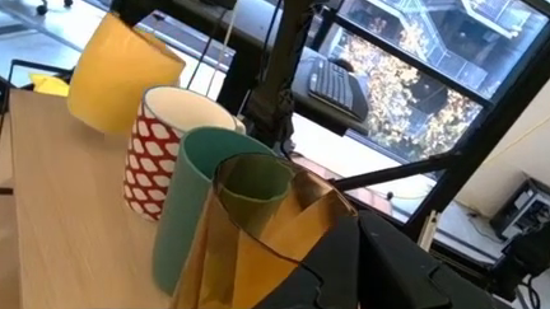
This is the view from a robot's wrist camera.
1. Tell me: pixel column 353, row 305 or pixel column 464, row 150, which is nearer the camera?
Pixel column 353, row 305
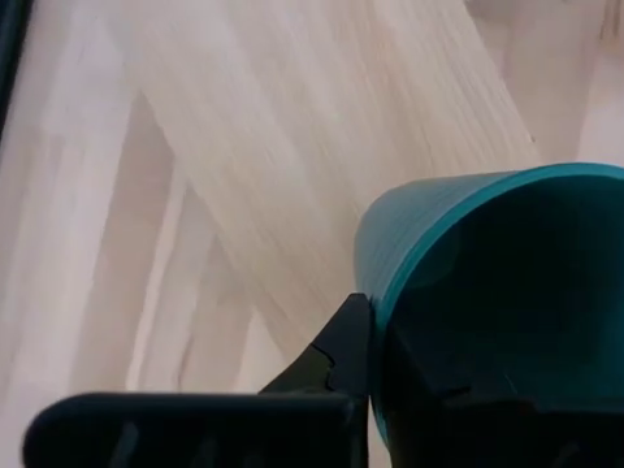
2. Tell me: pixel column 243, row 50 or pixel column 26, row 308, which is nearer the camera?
Pixel column 243, row 50
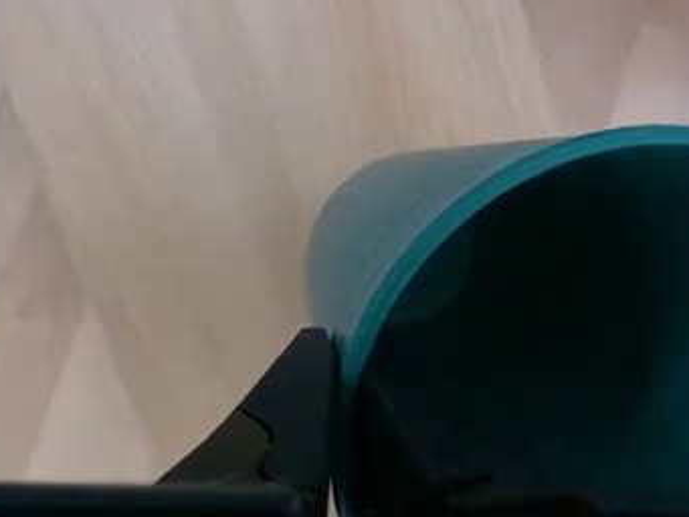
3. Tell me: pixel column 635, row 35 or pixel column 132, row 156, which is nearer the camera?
Pixel column 132, row 156
